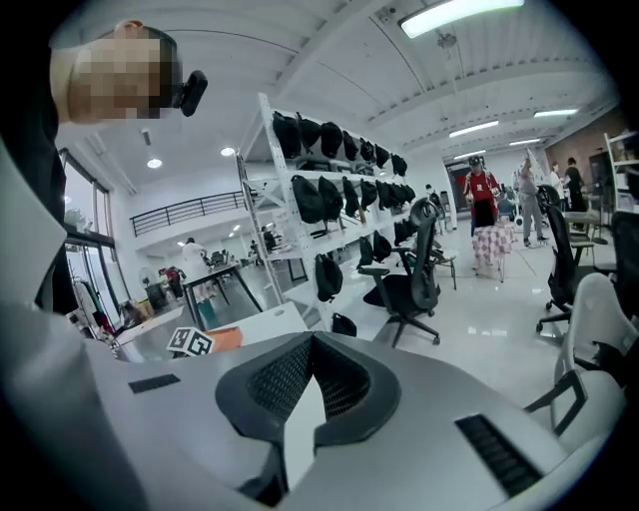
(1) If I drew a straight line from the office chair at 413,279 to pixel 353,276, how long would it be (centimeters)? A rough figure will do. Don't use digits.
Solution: forty-eight centimetres
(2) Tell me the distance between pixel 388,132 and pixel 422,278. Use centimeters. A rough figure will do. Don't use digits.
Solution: three hundred forty-eight centimetres
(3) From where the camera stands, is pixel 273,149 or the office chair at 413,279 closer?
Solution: pixel 273,149
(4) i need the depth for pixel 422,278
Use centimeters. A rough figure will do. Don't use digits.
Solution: ninety-four centimetres
